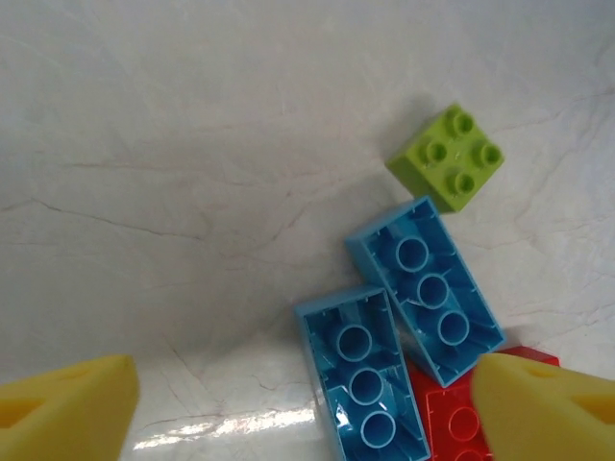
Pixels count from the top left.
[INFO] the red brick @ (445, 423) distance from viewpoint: 137 mm
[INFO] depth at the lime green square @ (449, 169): 145 mm
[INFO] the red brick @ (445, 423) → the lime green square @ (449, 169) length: 95 mm
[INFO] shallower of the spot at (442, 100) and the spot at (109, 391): the spot at (109, 391)
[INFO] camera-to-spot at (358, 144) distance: 158 mm
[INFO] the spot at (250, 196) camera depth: 148 mm
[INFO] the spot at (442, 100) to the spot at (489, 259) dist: 74 mm
